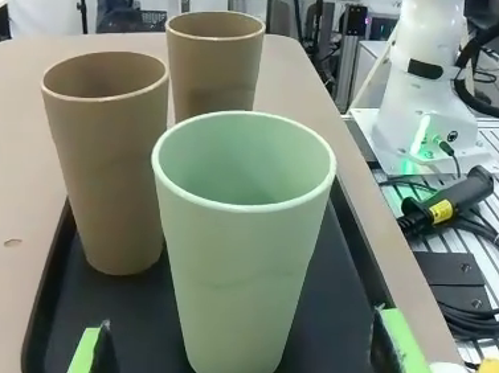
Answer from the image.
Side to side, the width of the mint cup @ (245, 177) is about 7.4 centimeters.
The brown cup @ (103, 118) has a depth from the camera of 27.5 centimeters.
